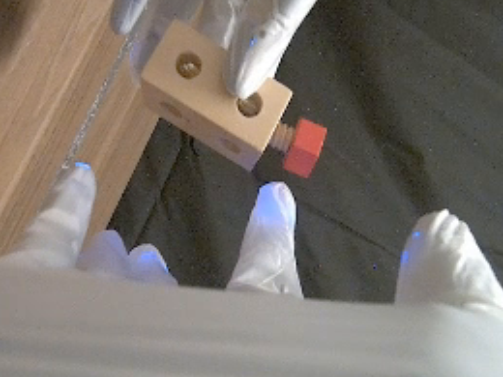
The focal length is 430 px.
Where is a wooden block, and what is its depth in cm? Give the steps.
Location: (186, 95)
Edges: (151, 56), (271, 130)
Apparent size = √((271 − 151)² + (130 − 56)²) = 141 px
Physical size ≈ 6.1 cm
Depth = focal length × physical size / apparent size = 430 × 6.1 / 141 = 18.6 cm
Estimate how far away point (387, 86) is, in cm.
79.0
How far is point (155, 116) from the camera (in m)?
0.687
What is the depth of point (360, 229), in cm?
73.4
